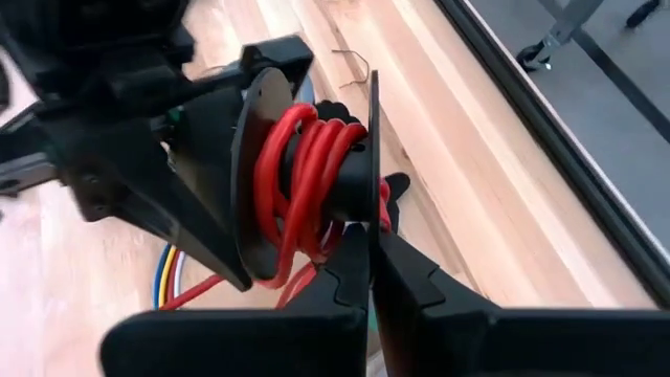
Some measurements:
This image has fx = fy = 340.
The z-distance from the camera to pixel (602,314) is 35 millimetres.
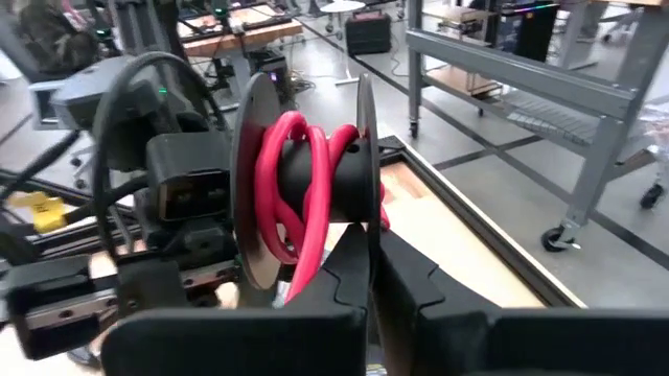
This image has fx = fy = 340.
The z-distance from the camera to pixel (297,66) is 4057 millimetres.
